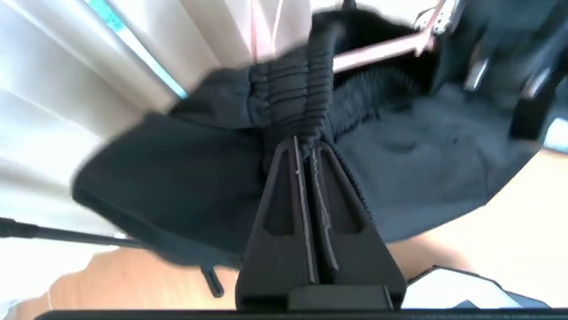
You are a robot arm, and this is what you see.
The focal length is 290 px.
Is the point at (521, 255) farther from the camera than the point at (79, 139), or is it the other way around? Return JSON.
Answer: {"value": "point at (521, 255)"}
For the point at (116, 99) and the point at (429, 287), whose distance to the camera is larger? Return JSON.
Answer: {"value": "point at (429, 287)"}
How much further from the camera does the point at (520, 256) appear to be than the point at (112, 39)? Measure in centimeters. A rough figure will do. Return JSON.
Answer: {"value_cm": 45}
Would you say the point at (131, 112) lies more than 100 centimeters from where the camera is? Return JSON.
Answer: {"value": false}
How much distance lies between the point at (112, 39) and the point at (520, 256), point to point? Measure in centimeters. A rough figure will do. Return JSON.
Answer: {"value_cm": 139}
